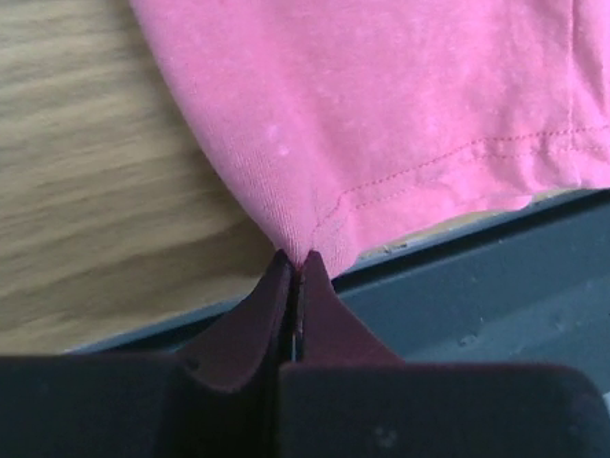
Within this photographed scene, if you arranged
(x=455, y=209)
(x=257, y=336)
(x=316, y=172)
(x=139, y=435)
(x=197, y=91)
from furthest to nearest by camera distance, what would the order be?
1. (x=455, y=209)
2. (x=316, y=172)
3. (x=197, y=91)
4. (x=257, y=336)
5. (x=139, y=435)

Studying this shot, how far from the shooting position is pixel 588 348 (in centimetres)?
26.1

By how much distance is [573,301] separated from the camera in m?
0.239

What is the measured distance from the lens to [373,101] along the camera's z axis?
0.482 feet

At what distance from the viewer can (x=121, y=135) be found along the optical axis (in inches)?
5.14

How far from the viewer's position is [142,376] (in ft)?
0.113

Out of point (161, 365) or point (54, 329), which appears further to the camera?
point (54, 329)

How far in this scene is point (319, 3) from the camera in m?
0.131

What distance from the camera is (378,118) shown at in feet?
0.492

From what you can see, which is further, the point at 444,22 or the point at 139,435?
the point at 444,22

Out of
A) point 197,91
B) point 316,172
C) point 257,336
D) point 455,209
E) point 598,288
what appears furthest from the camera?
point 598,288

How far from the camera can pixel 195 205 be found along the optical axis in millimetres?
147

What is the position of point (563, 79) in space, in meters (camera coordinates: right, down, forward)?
(0.081, -0.047, 0.162)

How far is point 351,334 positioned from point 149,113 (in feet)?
0.251

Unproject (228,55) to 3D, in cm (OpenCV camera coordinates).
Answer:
(-1.8, -4.1, 12.7)

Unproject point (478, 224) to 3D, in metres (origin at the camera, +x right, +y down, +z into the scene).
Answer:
(0.064, -0.002, 0.198)

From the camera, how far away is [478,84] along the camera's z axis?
15.8 cm

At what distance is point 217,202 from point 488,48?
0.298 feet

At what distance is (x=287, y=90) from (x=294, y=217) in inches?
1.33

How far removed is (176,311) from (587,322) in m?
0.194

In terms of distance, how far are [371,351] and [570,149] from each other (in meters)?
0.124

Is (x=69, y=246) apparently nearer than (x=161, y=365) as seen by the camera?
No

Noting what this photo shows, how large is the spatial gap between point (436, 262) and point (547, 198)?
52 mm
